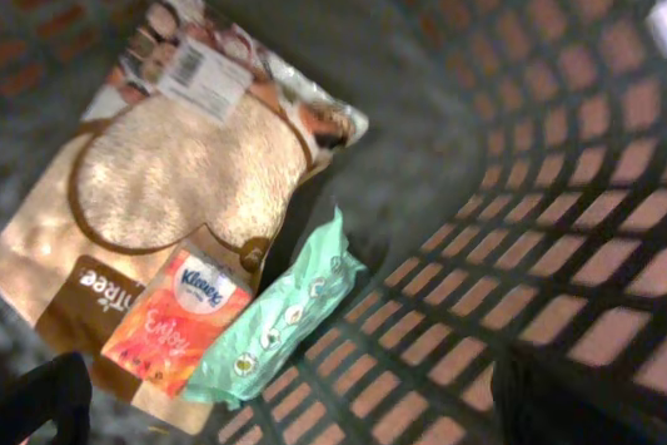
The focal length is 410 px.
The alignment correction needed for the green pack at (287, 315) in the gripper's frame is 0.1 in left and 2.7 in down.
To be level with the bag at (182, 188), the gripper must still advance 6.5 in.
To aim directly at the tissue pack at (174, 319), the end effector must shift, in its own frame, down.
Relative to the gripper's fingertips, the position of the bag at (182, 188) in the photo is higher.
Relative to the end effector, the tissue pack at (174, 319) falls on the left.
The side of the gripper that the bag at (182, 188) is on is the left.
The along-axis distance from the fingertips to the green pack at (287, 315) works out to 4.3 in.
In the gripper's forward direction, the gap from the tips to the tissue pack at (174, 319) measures 4.1 in.
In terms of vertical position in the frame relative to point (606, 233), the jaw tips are further down.
